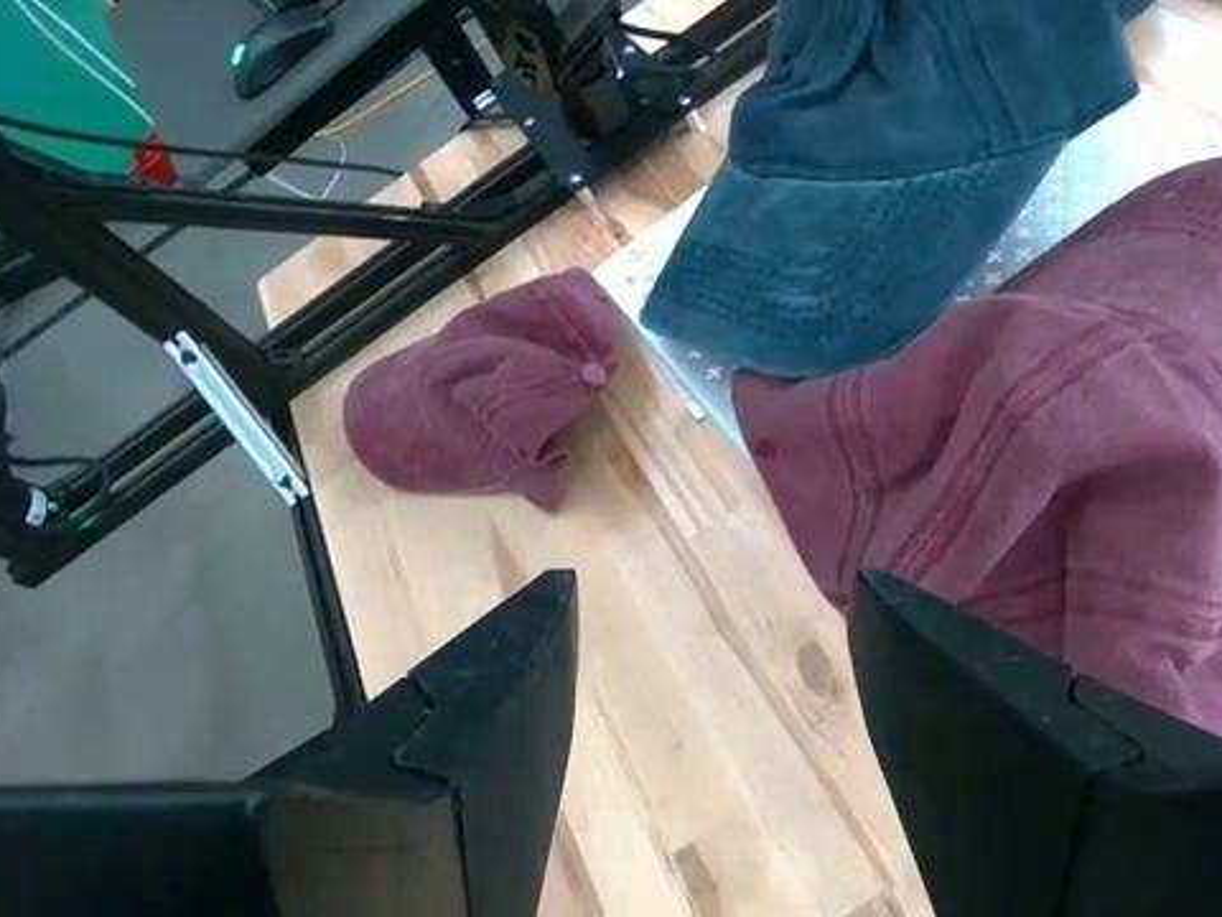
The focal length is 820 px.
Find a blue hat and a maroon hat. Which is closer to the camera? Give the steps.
Blue hat: pixel (912, 113), depth ≈ 30.6 cm
Maroon hat: pixel (1126, 462), depth ≈ 21.8 cm
Comparison: 21.8 < 30.6
Answer: maroon hat
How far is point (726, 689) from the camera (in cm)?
43.7
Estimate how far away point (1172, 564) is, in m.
0.213
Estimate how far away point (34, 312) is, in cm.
284.2
